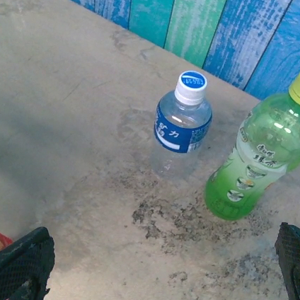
Operator: How far is the green bottle near column 263, row 158 from me, looking through this camera (cm)? Number only.
Robot: 24.5
Operator: In this picture, how far from the camera is the surface at column 122, row 73 (cm)? Number only.
Robot: 50.5
Operator: For this image, is the surface at column 225, row 171 less than 10 cm away from the camera?
Robot: no
